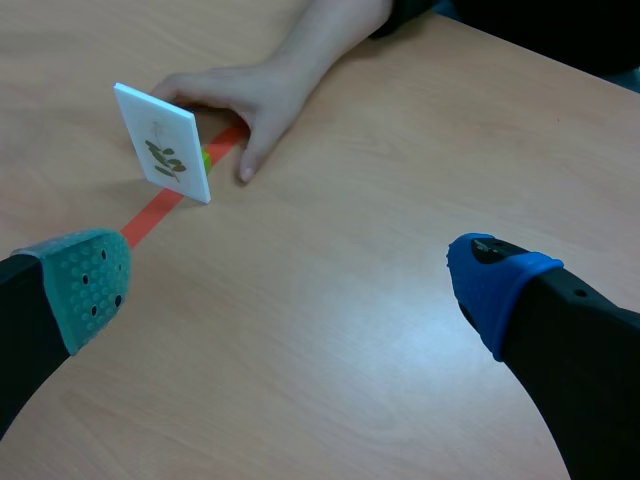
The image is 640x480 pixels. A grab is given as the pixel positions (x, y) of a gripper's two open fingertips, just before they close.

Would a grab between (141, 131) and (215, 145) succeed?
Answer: No

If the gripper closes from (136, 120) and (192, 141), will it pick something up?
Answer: No

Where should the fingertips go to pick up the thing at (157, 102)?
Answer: [[116, 113], [213, 149]]

